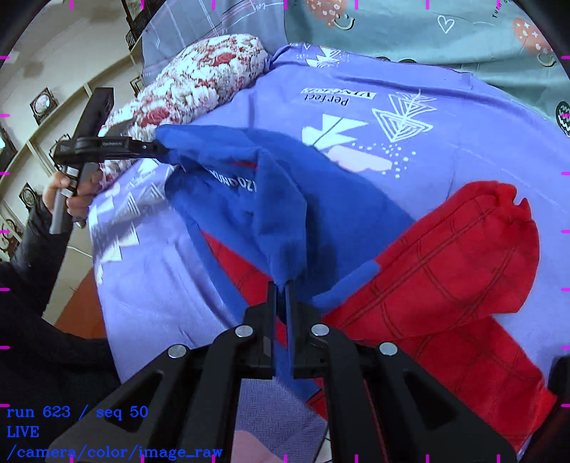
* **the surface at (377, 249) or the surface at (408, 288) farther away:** surface at (377, 249)
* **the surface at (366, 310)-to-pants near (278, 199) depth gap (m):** 0.024
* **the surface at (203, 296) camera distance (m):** 0.188
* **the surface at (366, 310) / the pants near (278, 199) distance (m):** 0.099
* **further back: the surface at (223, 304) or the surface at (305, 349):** surface at (223, 304)
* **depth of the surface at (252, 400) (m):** 0.125
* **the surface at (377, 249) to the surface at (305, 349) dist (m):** 0.122
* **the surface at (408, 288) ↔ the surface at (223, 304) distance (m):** 0.150
